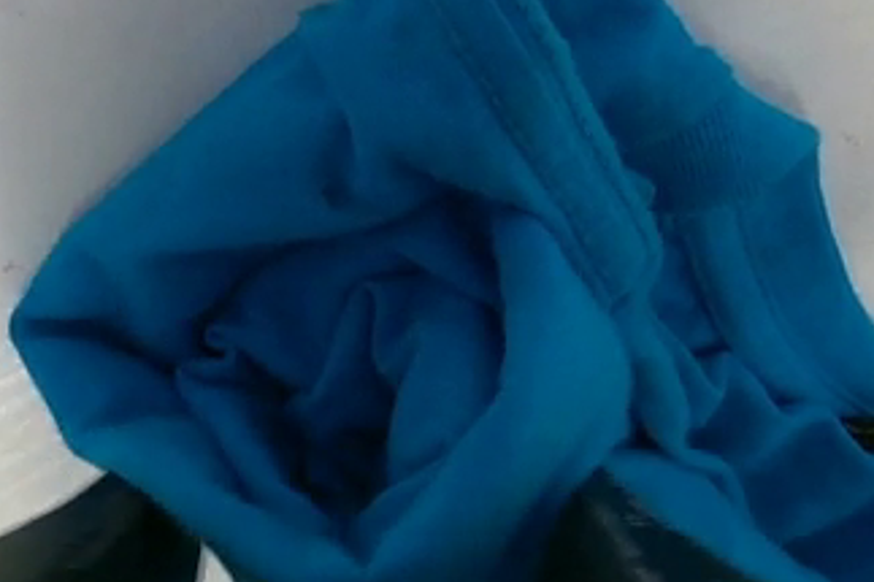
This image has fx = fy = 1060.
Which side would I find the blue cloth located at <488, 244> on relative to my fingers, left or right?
right
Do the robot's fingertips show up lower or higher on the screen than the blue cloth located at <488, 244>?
lower
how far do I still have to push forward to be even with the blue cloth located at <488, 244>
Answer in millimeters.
6
